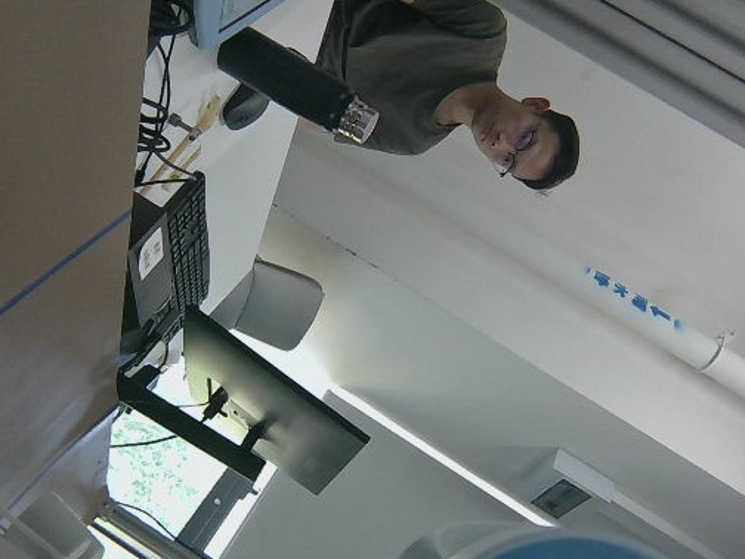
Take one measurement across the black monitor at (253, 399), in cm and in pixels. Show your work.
Real size: about 31.4 cm
Endpoints: (184, 348), (342, 467)
Size in pixels = sqrt((342 - 184)^2 + (467 - 348)^2) = 198 px
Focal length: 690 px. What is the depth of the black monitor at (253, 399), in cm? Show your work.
Depth = focal length * real size / size in pixels = 690 * 31.4 / 198 = 109.4 cm
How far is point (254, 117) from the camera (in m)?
1.091
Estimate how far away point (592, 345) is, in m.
2.415
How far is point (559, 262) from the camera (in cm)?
243.0
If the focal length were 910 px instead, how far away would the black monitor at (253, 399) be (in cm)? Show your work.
Depth = focal length * real size / size in pixels = 910 * 31.4 / 198 = 144.3 cm
